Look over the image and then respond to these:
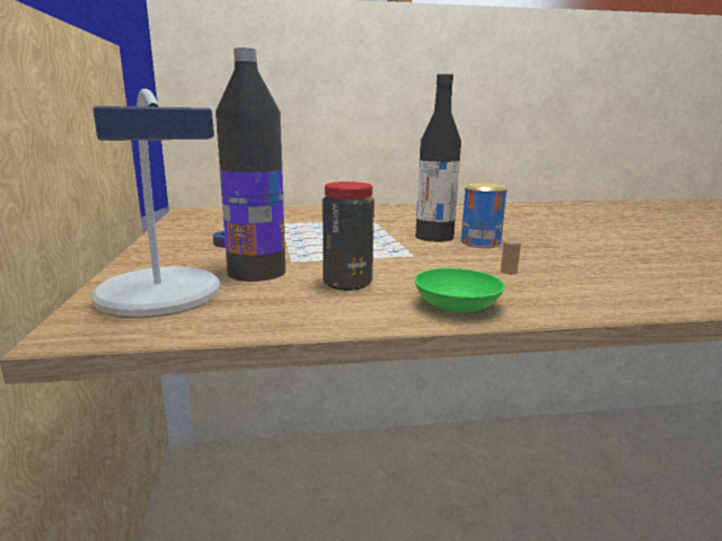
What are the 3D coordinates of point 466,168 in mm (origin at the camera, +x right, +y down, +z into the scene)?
(288, -281, 1317)

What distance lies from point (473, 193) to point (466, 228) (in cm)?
6.6

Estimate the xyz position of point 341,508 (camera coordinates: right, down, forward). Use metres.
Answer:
(-0.051, 0.606, 1.212)

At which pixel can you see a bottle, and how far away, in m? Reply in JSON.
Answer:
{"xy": [251, 174], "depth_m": 0.635}

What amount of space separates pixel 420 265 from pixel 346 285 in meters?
0.173

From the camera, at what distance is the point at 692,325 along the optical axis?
578 millimetres

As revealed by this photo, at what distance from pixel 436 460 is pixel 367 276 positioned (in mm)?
942

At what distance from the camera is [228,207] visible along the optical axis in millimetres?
658

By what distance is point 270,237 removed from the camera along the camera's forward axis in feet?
2.205

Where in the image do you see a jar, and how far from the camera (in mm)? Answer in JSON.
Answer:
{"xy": [348, 234], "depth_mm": 623}

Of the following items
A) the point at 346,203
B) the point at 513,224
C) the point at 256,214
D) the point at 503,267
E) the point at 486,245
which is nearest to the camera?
the point at 346,203

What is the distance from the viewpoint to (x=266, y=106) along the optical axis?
625 mm

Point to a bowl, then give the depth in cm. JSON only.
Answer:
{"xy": [459, 286], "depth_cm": 64.3}

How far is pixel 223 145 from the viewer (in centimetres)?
63.3

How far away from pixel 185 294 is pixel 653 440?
5.055 feet

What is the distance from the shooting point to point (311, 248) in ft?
2.815

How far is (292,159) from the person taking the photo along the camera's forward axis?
1.233m

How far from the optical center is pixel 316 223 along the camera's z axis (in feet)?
3.470

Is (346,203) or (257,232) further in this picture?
(257,232)

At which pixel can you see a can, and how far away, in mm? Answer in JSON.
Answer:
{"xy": [483, 214], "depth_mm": 856}
